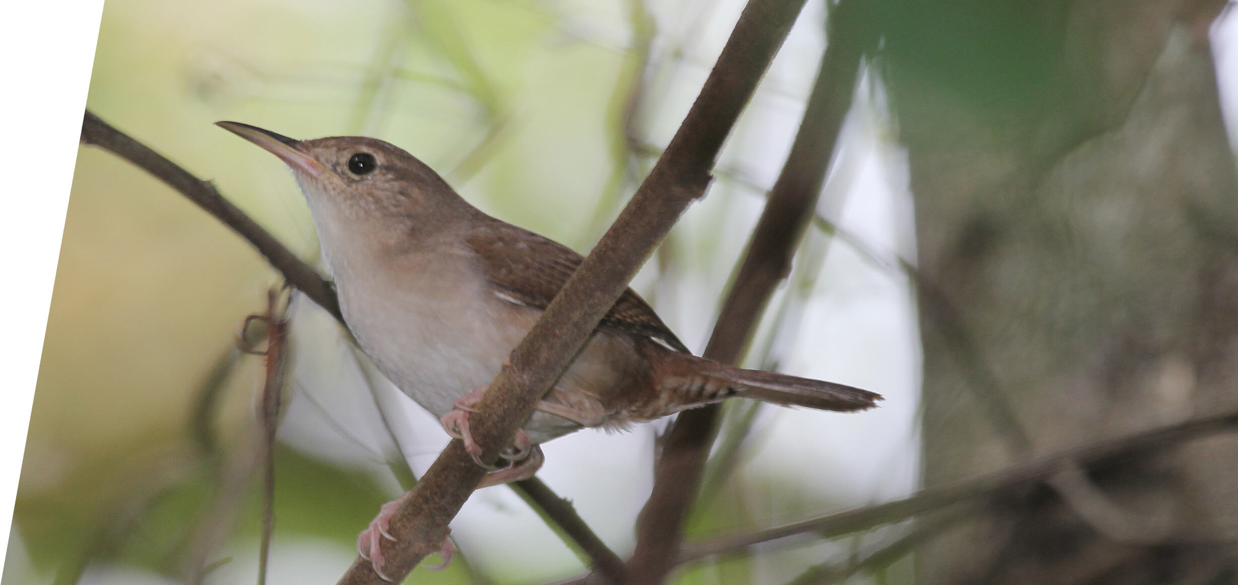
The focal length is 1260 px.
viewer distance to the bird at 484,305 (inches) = 8.3
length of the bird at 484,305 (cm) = 11.8
